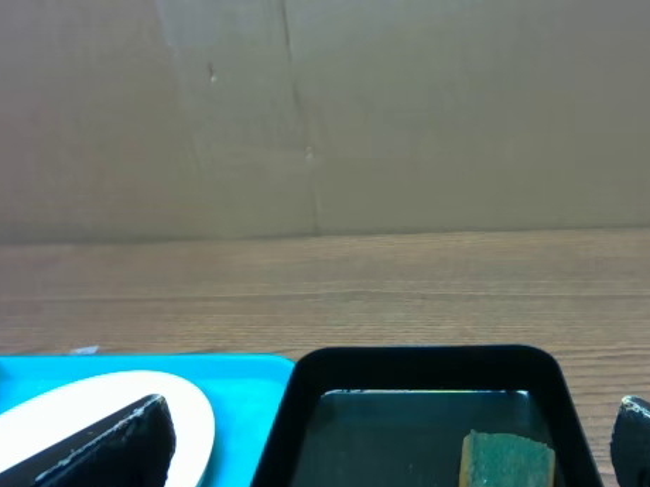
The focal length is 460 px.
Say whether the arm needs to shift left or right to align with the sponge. right
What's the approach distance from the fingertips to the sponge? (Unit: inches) 4.4
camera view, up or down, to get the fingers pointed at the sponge down
